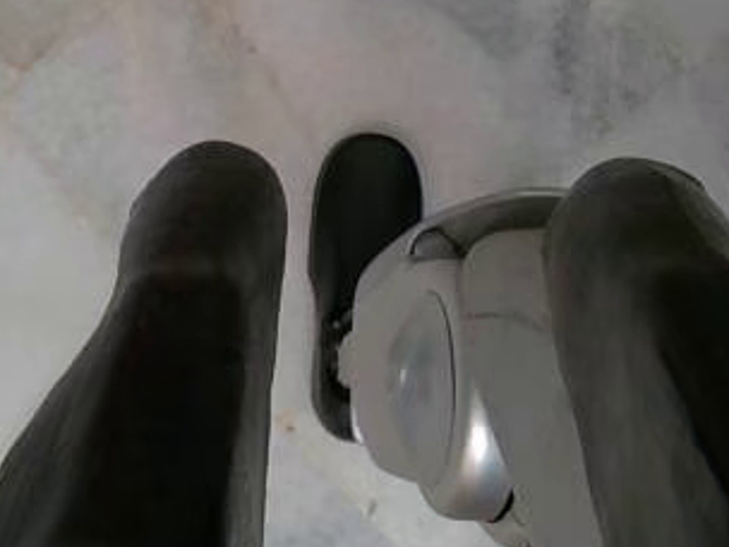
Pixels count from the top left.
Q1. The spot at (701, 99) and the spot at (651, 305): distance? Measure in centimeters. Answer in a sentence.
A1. It's about 59.9 cm.

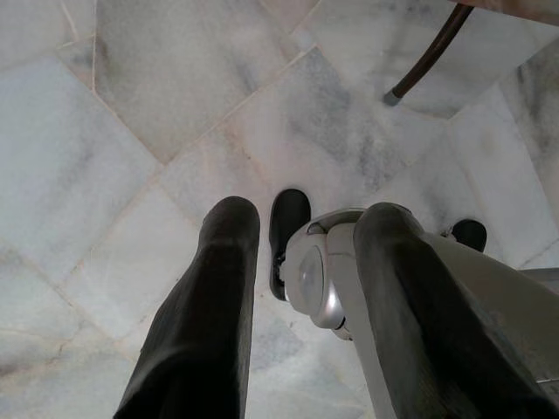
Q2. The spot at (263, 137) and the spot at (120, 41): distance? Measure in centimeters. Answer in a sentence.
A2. It's about 28.6 cm.

